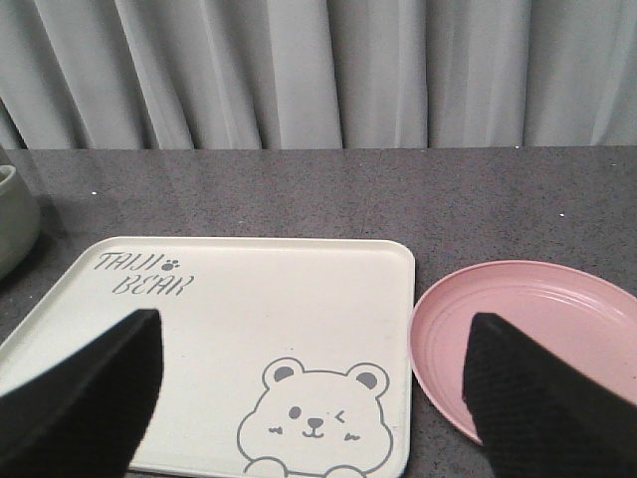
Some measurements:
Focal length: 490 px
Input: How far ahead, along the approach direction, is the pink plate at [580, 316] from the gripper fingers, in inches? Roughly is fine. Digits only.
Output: 10
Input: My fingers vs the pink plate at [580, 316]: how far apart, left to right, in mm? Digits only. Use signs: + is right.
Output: +226
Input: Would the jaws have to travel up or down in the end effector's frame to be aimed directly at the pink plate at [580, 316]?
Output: down
